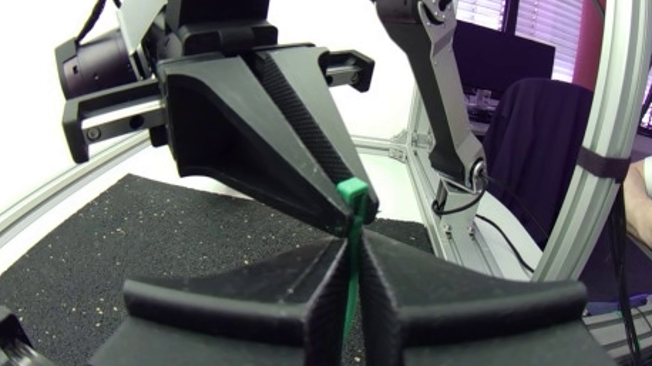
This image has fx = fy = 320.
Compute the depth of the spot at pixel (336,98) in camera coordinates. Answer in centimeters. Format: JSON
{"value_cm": 86.0}
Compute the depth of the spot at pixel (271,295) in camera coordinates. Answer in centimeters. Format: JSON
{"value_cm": 4.6}
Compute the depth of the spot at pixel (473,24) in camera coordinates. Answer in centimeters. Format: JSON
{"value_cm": 153.7}
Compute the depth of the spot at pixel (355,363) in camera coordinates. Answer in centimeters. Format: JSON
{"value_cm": 28.3}
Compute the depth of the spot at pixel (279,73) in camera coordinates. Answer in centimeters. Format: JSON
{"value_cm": 12.0}
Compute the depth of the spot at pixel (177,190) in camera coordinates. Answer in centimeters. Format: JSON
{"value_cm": 55.4}
